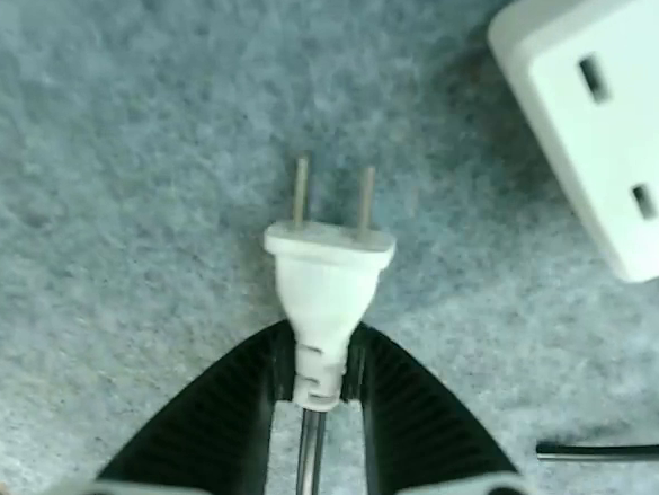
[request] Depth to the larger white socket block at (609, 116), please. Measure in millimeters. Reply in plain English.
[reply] The estimated depth of the larger white socket block at (609, 116) from the camera is 66 mm.
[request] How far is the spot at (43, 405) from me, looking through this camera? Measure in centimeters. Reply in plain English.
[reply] From the viewpoint of this photo, the spot at (43, 405) is 15.2 cm away.
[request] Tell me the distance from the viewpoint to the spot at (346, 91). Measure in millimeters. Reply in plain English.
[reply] The camera is separated from the spot at (346, 91) by 89 mm.
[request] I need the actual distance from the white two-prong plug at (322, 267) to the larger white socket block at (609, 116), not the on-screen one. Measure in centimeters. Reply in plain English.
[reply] The larger white socket block at (609, 116) lies at a distance from the white two-prong plug at (322, 267) of about 5.3 cm.
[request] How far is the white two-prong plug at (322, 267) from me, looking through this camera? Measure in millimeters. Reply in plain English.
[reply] Relative to the camera, the white two-prong plug at (322, 267) sits at a depth of 96 mm.
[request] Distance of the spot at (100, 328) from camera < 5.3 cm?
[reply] No
